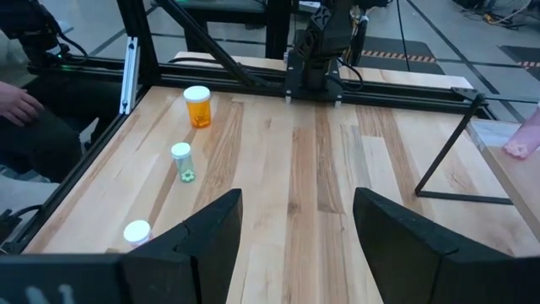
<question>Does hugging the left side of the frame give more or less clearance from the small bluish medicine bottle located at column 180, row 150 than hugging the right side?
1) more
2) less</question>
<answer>2</answer>
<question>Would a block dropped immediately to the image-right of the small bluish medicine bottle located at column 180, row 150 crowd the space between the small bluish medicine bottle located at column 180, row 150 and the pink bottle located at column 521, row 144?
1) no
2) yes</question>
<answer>2</answer>
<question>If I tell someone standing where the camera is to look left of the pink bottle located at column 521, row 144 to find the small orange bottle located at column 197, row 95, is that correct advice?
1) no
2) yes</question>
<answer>2</answer>
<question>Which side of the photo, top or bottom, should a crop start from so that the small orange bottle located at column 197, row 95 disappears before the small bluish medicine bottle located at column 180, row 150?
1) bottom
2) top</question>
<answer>2</answer>
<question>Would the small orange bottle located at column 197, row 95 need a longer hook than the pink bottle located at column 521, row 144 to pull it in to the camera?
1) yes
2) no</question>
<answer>1</answer>
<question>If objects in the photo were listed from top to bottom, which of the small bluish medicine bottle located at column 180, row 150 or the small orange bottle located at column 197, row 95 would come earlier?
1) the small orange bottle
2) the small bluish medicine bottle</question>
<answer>1</answer>
